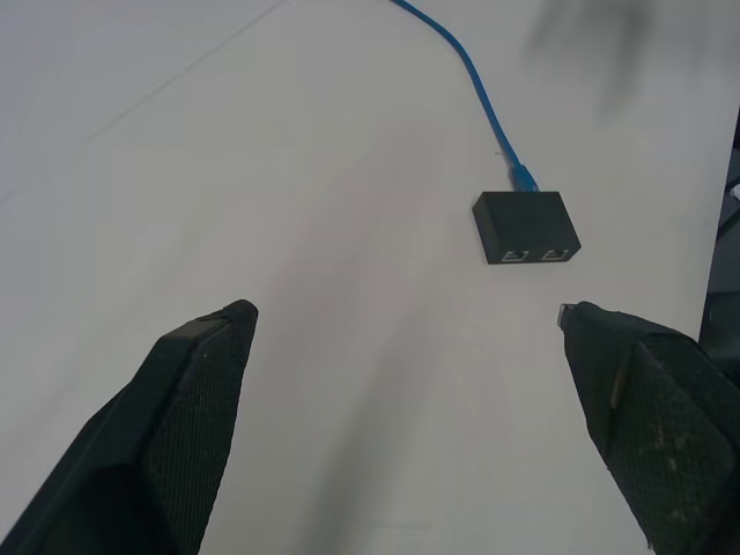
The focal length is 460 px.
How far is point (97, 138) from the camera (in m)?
0.263
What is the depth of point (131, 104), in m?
0.281
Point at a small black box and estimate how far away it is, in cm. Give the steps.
Pixel: (525, 228)
Edges: (478, 228), (572, 225)
Span in pixels = √((572 - 478)² + (228 - 225)²) = 94 px
Real span ≈ 5.5 cm
Depth = focal length · real span / span in pixels = 460 · 5.5 / 94 = 26.9 cm
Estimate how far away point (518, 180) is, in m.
0.293
